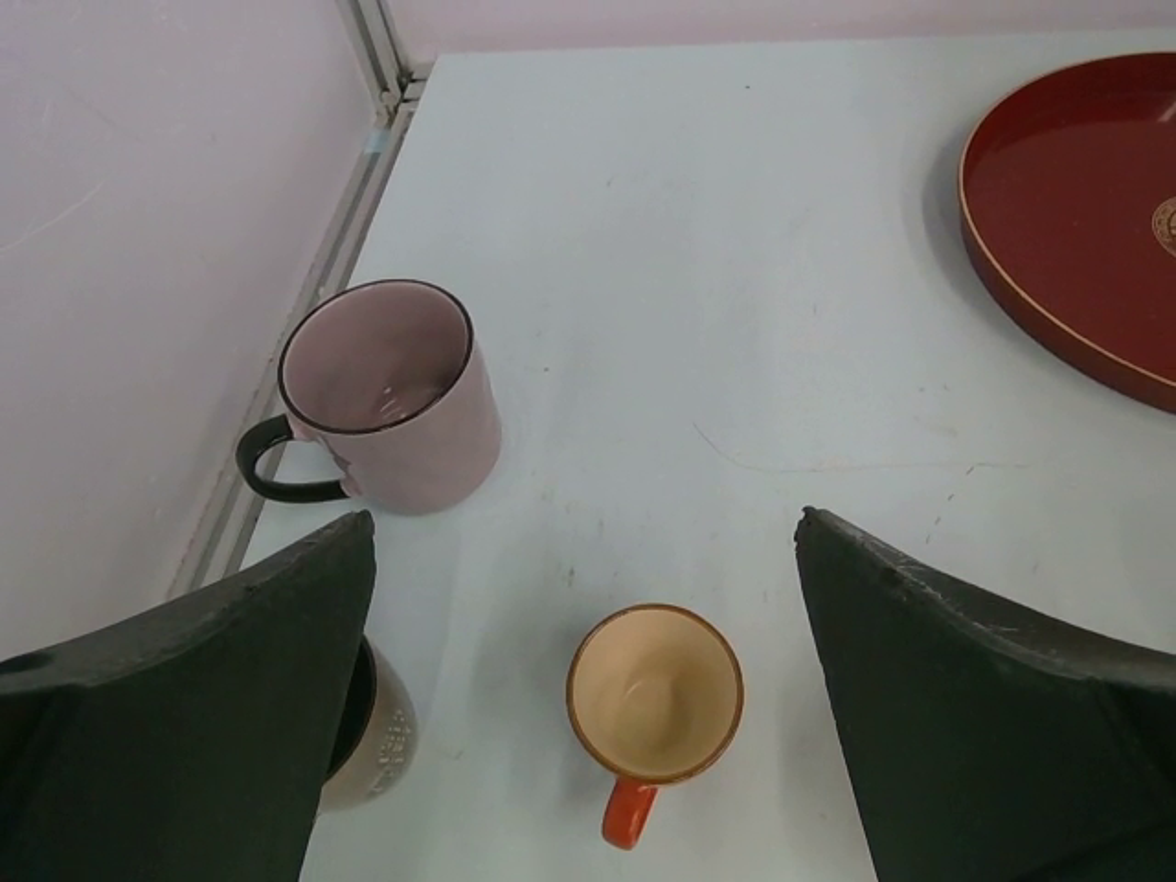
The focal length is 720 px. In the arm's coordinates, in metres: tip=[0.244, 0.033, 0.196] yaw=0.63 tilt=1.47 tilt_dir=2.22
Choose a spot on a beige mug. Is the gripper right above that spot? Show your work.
Beige mug: pixel (377, 737)
Where the gripper would land: (638, 727)
Offset right in the picture ≈ -0.086 m
Offset up in the picture ≈ -0.015 m
Picture right, in the arm's axes = (cos(yaw), sin(yaw)) = (cos(0.63), sin(0.63)) = (0.808, 0.589)
Picture up, in the arm's axes = (-sin(yaw), cos(yaw)) = (-0.589, 0.808)
Move = offset right · picture right + offset up · picture up = -0.086 · (0.808, 0.589) + (-0.015) · (-0.589, 0.808) = (-0.061, -0.063) m
Target = tip + move = (0.244, 0.033) + (-0.061, -0.063) = (0.183, -0.030) m
Distance to move = √((-0.061)² + (-0.063)²) = 0.088 m
Lined up (within 0.02 m)? 0.088 ≥ 0.02, so no
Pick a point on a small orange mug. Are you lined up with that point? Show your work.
Small orange mug: pixel (656, 699)
Where the gripper would land: (638, 727)
Offset right in the picture ≈ 0.007 m
Offset up in the picture ≈ 0.012 m
Picture right, in the arm's axes = (cos(yaw), sin(yaw)) = (cos(0.63), sin(0.63)) = (0.808, 0.589)
Picture up, in the arm's axes = (-sin(yaw), cos(yaw)) = (-0.589, 0.808)
Move = offset right · picture right + offset up · picture up = 0.007 · (0.808, 0.589) + 0.012 · (-0.589, 0.808) = (-0.001, 0.014) m
Target = tip + move = (0.244, 0.033) + (-0.001, 0.014) = (0.243, 0.047) m
Distance to move = √((-0.001)² + 0.014²) = 0.014 m
Lined up (within 0.02 m)? 0.014 < 0.02, so yes
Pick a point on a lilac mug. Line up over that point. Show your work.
Lilac mug: pixel (388, 394)
Where the gripper would land: (638, 727)
Offset right in the picture ≈ -0.129 m
Offset up in the picture ≈ 0.172 m
Picture right, in the arm's axes = (cos(yaw), sin(yaw)) = (cos(0.63), sin(0.63)) = (0.808, 0.589)
Picture up, in the arm's axes = (-sin(yaw), cos(yaw)) = (-0.589, 0.808)
Move = offset right · picture right + offset up · picture up = -0.129 · (0.808, 0.589) + 0.172 · (-0.589, 0.808) = (-0.206, 0.063) m
Target = tip + move = (0.244, 0.033) + (-0.206, 0.063) = (0.038, 0.096) m
Distance to move = √((-0.206)² + 0.063²) = 0.215 m
Lined up before the move (within 0.02 m)? 0.215 ≥ 0.02, so no
